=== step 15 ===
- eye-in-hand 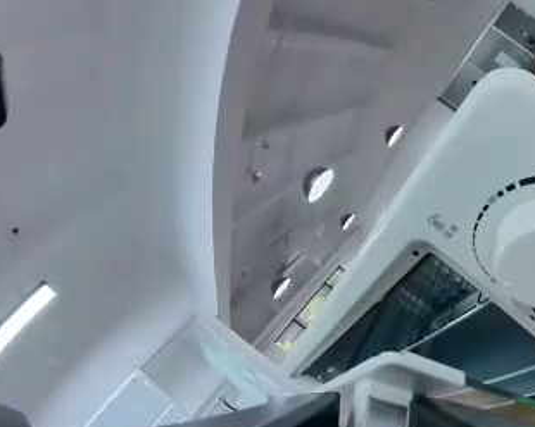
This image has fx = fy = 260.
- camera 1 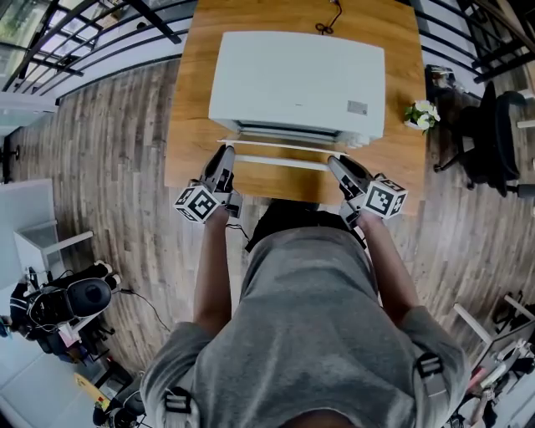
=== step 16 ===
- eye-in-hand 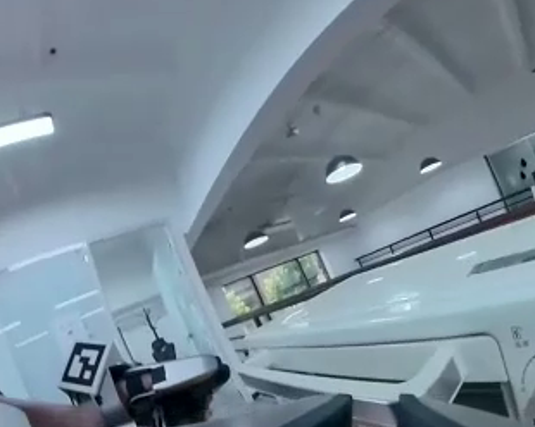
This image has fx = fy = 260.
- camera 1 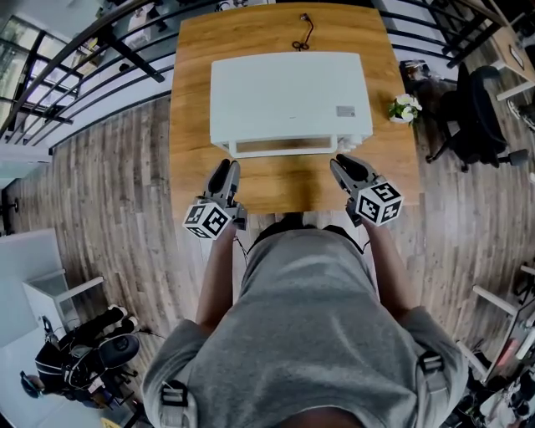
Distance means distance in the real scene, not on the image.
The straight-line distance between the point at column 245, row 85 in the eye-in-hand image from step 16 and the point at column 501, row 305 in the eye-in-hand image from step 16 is 207 cm.
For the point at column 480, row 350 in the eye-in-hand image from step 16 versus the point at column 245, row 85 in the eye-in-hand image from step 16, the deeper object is the point at column 245, row 85 in the eye-in-hand image from step 16.
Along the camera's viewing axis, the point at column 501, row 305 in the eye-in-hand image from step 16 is 8 cm out.
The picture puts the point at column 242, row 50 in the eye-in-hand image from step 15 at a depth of 138 cm.
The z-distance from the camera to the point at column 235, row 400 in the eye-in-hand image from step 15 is 393 cm.
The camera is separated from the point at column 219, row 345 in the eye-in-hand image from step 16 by 294 cm.
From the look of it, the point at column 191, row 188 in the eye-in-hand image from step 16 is 307 cm from the camera.
